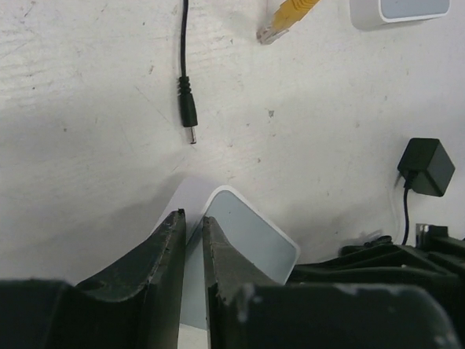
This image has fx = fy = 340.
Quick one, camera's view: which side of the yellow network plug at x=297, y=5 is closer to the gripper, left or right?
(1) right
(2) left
2
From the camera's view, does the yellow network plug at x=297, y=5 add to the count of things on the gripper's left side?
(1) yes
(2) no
2
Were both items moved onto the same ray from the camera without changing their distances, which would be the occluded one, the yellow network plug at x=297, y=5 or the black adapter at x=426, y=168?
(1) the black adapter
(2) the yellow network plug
1
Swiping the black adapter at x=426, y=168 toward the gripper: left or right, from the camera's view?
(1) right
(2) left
2
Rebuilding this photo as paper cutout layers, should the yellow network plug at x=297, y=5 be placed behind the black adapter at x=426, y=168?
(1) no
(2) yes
1
